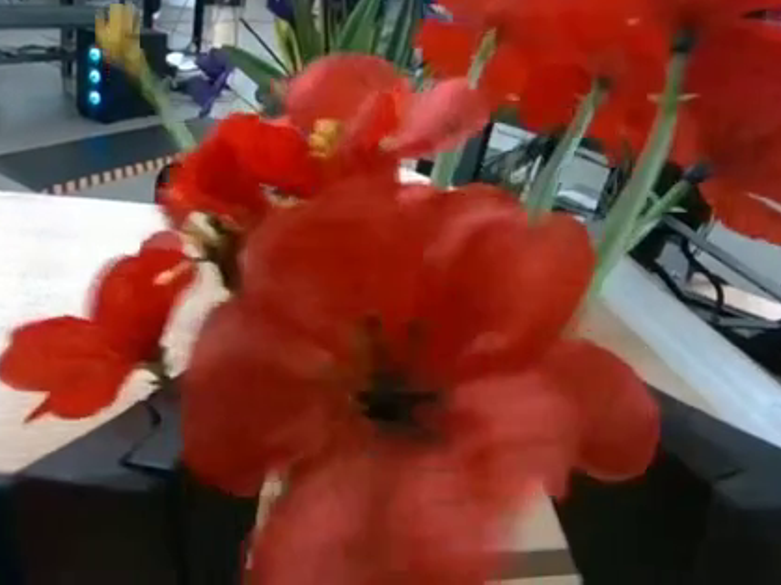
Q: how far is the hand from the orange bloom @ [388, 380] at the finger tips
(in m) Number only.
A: 0.044
